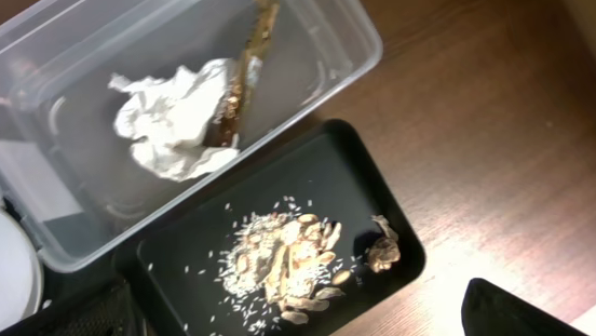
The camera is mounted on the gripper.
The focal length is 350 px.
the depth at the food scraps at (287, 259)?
0.376 metres
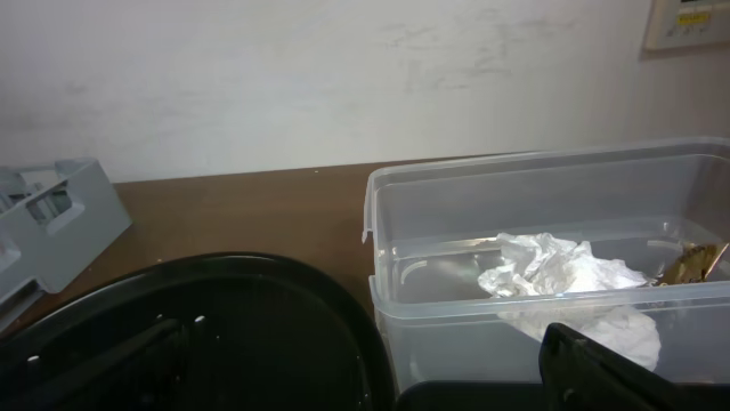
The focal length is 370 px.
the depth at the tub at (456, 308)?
0.188 metres
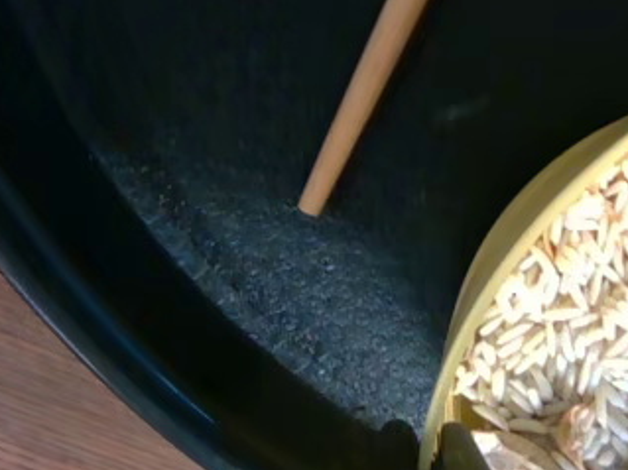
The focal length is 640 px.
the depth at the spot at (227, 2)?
0.118 metres
